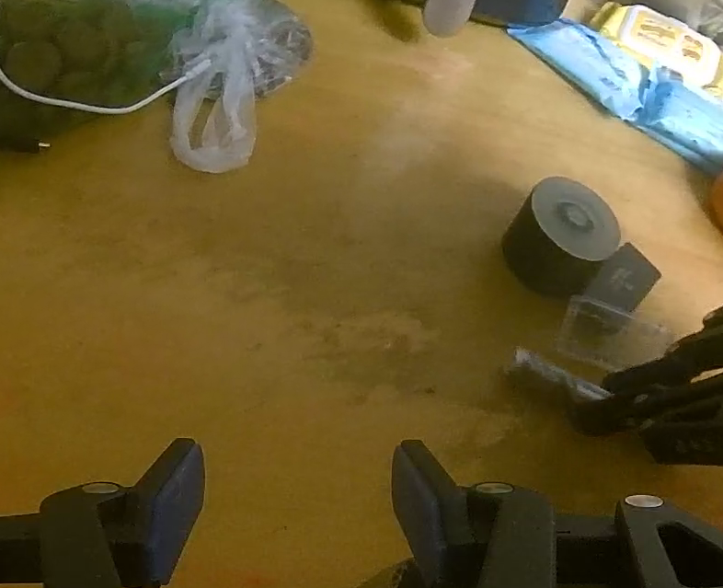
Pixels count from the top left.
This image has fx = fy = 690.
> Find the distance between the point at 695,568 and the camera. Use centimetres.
8.2
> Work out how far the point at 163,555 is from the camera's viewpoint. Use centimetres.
10.2
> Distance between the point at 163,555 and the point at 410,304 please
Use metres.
0.259
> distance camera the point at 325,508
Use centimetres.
27.7
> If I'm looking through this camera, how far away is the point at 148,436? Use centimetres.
27.2
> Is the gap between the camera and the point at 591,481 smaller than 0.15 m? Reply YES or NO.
NO
